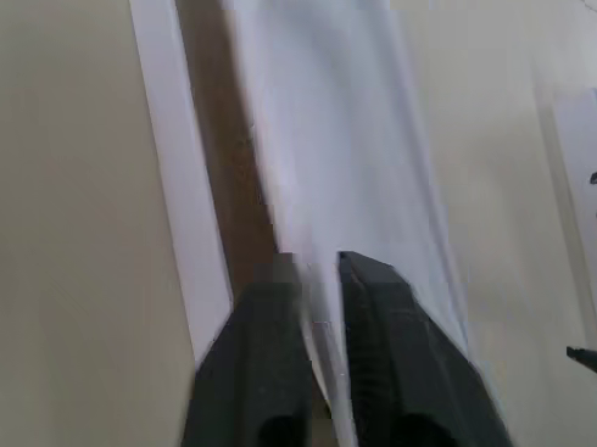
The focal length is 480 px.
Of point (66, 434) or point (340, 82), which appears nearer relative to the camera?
point (66, 434)

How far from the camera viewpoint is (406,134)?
0.177m

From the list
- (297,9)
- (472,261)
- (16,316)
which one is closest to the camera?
(16,316)

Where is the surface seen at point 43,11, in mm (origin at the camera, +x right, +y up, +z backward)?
(-66, 55, -120)

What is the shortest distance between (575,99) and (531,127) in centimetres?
4.6

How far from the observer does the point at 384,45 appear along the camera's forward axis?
7.08 inches

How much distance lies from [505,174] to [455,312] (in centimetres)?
12.4

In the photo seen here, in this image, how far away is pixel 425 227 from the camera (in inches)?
6.80

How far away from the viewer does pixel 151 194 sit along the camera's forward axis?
0.128 m

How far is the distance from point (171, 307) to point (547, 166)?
0.264 meters

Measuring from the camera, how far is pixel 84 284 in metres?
0.112

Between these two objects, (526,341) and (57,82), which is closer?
(57,82)

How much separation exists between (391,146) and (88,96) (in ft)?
0.322

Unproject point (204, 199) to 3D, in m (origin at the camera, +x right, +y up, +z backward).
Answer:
(-0.025, 0.006, -0.125)

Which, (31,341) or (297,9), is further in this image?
(297,9)

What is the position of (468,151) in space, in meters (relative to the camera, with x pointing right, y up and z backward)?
(0.084, 0.036, -0.243)

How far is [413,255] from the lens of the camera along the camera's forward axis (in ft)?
0.527

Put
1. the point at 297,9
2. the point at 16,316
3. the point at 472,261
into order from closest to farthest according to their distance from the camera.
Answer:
the point at 16,316
the point at 297,9
the point at 472,261

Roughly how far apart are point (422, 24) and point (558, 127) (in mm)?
142

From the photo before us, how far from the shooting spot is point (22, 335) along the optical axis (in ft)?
0.332

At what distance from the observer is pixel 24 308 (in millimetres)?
103

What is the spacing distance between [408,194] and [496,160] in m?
0.117

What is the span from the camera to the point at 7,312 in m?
0.100
